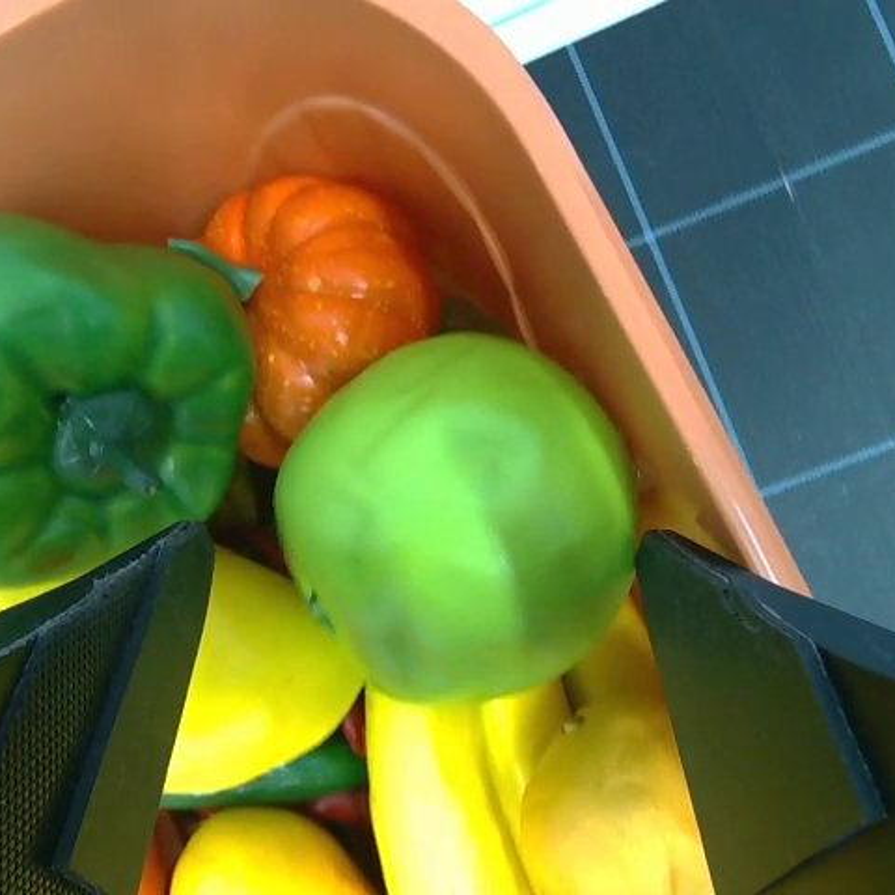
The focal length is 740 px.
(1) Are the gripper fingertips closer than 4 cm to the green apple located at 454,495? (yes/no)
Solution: yes
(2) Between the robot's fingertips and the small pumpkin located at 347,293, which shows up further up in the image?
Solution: the small pumpkin located at 347,293
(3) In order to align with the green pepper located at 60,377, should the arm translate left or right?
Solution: left
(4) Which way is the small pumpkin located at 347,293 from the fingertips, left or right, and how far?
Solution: 1.9 cm left
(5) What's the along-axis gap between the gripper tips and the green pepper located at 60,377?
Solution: approx. 1.8 cm
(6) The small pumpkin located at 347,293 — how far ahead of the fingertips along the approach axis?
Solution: approx. 6.3 cm
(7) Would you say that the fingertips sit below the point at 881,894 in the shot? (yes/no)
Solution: no
